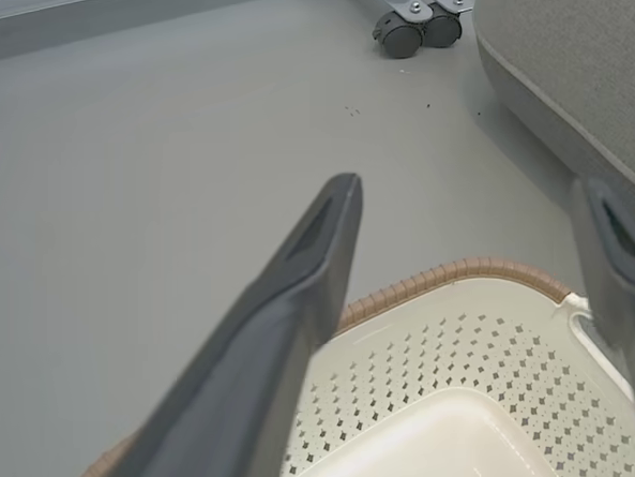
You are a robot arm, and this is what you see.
- the basket near (x=504, y=330) z distance from camera: 34.6 cm
- pixel (x=489, y=108) z distance from camera: 60.8 cm
- pixel (x=47, y=312) z distance from camera: 49.3 cm
